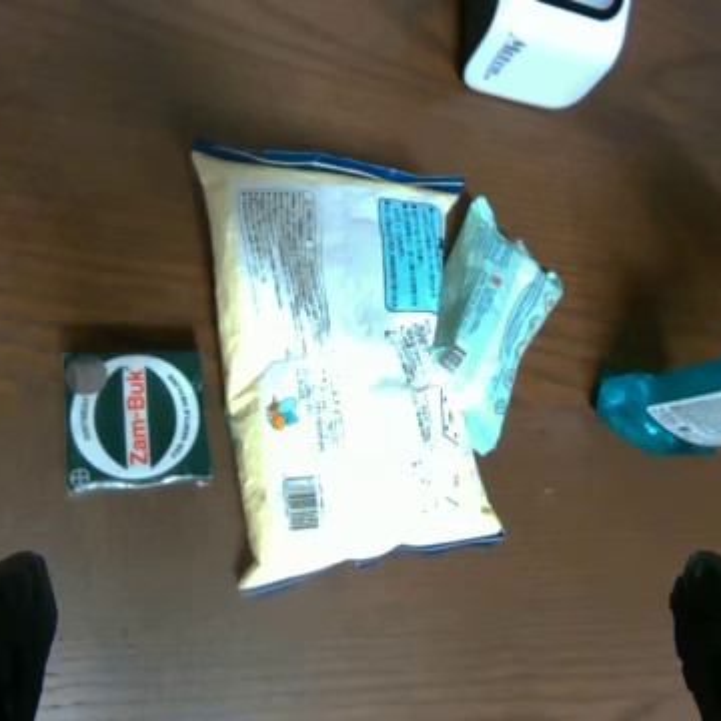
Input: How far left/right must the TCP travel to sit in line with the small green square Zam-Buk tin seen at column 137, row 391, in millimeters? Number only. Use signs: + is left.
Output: 100
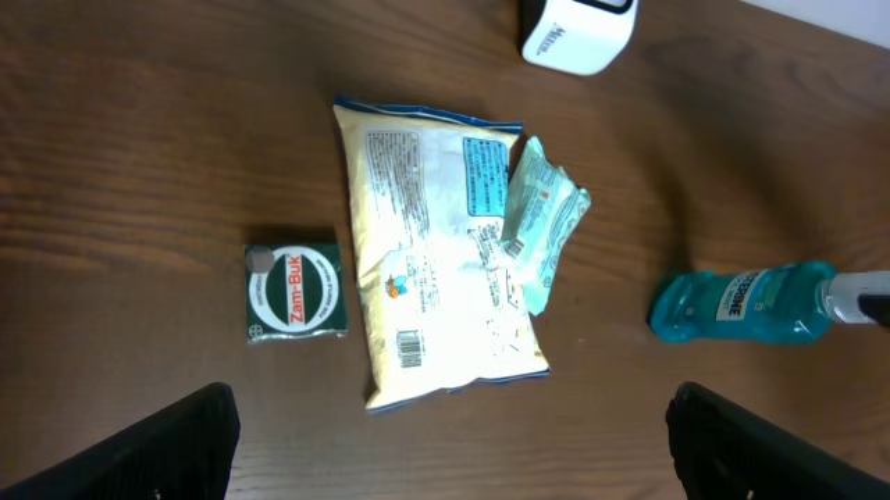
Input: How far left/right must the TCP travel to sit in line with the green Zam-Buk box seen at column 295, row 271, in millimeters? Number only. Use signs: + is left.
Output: 100
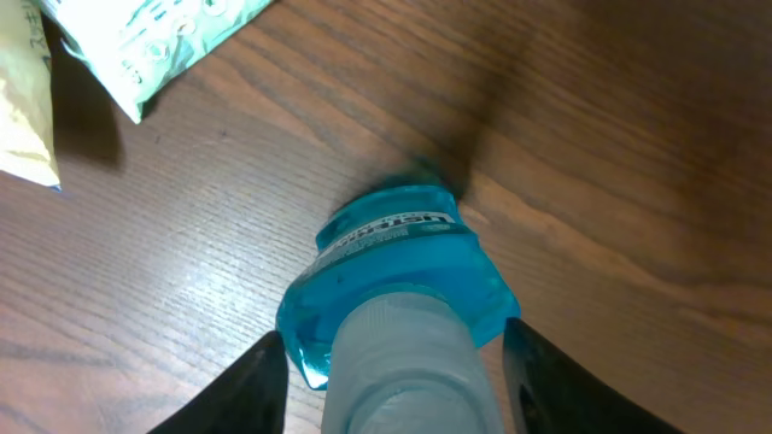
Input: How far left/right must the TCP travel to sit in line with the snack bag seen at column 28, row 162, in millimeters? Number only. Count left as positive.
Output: 169
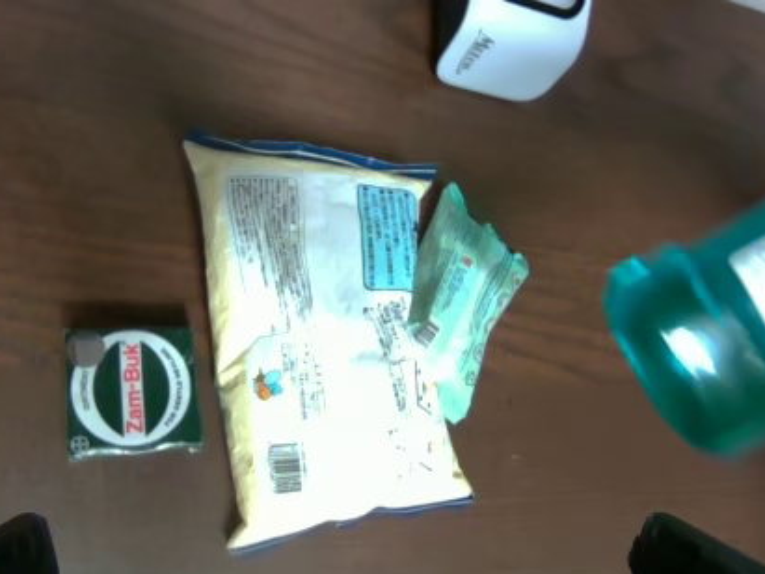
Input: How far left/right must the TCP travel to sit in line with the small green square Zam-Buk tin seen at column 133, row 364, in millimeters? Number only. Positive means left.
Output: 100
